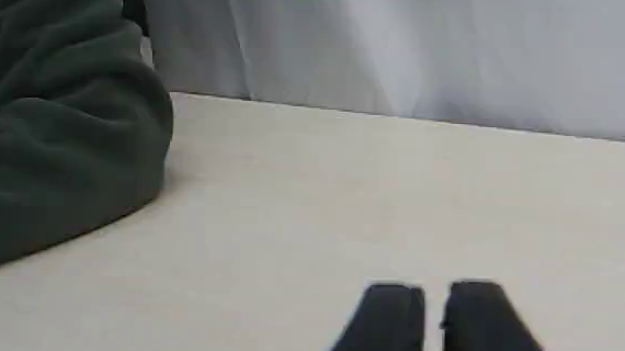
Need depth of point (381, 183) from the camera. 29.5 inches.
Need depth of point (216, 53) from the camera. 40.1 inches.
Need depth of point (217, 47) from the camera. 39.9 inches.
